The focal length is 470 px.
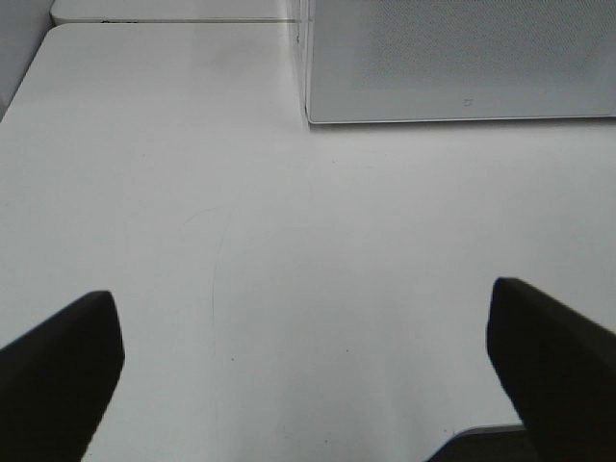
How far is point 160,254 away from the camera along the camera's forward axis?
1.340ft

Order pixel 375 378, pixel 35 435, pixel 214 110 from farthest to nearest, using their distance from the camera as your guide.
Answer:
pixel 214 110 > pixel 375 378 > pixel 35 435

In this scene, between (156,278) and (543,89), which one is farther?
(543,89)

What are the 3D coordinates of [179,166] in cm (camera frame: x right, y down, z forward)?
(-12.7, -4.4, 47.8)

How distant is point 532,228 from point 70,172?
0.437 metres

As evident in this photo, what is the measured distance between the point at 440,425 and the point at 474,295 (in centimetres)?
10.7

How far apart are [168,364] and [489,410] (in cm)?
22.6

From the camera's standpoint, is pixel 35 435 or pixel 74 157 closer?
pixel 35 435

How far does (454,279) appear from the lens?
15.34 inches

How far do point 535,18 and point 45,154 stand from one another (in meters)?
0.484

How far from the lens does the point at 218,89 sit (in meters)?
0.560

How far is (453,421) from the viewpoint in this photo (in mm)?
321

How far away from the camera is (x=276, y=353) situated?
35.1 centimetres

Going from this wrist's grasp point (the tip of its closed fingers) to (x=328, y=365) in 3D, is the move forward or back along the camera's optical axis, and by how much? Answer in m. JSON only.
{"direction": "forward", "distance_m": 0.224}

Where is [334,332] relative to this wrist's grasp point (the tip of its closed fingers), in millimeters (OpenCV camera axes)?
(22, 61, 240)

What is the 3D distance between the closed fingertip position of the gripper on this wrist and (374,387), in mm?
238

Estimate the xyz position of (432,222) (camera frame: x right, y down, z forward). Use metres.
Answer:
(0.113, 0.012, 0.425)

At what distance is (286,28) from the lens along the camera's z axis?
64.4 cm

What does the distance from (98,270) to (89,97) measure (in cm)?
24.8

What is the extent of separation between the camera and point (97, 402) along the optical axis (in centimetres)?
10.9

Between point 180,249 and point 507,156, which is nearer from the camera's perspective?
point 180,249

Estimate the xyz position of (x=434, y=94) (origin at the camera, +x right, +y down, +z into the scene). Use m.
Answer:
(0.128, -0.115, 0.476)

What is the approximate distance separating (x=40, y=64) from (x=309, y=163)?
0.376 m

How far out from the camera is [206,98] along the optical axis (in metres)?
0.548

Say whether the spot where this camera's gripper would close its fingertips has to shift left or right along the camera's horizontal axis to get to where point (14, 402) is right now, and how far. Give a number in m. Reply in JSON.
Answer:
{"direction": "left", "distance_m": 0.048}

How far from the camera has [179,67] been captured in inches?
23.15

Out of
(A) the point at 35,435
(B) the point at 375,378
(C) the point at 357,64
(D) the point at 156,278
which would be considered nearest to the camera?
(A) the point at 35,435
